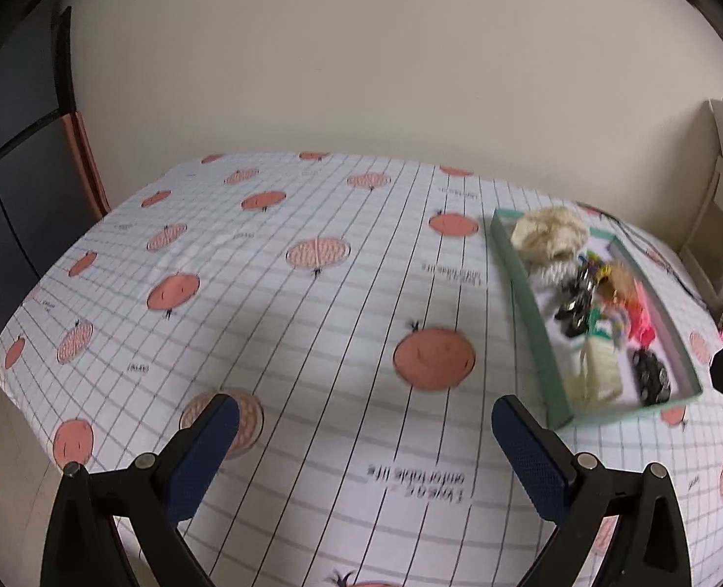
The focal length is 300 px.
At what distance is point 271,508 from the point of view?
15.5cm

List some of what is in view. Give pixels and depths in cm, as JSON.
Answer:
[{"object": "tablecloth", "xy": [316, 317], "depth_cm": 27.5}]

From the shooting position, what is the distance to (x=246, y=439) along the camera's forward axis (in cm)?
19.0

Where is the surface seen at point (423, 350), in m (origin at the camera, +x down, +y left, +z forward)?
(0.048, -0.053, 0.248)

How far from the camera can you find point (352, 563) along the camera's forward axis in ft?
0.424

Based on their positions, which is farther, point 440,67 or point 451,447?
point 440,67

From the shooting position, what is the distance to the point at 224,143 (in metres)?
0.733

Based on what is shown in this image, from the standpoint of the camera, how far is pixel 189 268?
334mm

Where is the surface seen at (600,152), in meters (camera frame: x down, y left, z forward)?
(-0.302, -0.490, 0.426)

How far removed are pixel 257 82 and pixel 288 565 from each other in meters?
0.859

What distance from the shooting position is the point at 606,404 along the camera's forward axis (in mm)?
155

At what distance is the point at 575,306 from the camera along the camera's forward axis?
24.3 cm

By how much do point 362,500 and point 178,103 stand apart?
1.067 metres

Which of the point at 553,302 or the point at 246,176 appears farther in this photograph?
the point at 246,176

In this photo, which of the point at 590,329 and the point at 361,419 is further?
the point at 590,329

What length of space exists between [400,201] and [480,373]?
11.60 inches

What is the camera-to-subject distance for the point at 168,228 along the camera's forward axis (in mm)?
413

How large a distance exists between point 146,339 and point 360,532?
27.1 centimetres
